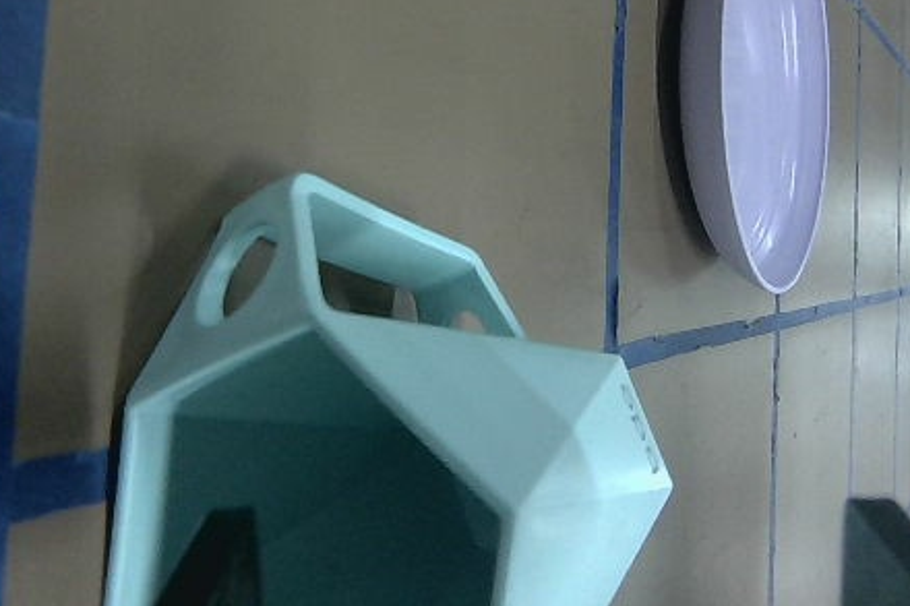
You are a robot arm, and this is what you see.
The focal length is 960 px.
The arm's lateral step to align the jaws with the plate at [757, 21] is 133 mm right.
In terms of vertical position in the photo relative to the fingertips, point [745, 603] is further down.
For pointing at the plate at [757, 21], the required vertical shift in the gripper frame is up.
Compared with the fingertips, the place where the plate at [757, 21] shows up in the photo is higher.
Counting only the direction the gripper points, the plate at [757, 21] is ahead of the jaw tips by 351 mm.
